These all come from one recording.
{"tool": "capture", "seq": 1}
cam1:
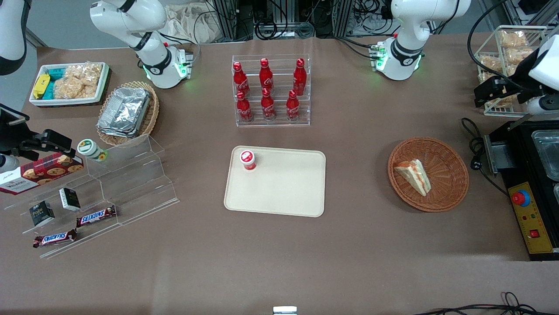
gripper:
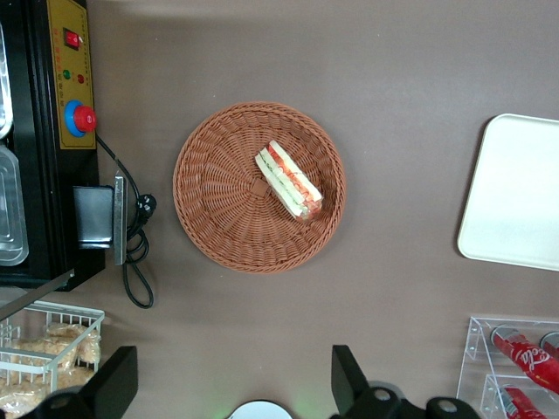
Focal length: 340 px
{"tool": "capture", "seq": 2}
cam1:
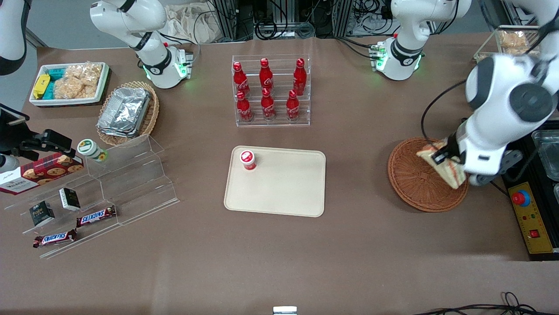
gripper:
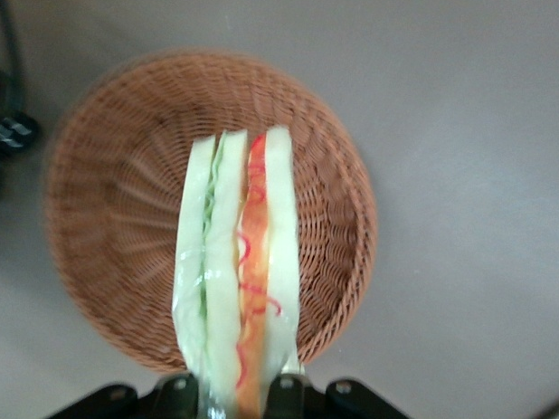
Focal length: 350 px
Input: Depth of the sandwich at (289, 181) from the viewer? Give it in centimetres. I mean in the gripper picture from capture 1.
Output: ~53.0 cm
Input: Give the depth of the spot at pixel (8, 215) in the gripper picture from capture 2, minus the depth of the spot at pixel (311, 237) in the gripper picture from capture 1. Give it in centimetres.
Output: -22.3 cm
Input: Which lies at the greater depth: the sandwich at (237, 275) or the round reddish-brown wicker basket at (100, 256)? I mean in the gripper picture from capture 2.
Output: the round reddish-brown wicker basket
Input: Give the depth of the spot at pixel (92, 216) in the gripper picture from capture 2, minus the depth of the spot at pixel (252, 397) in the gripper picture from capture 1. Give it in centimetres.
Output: -37.9 cm
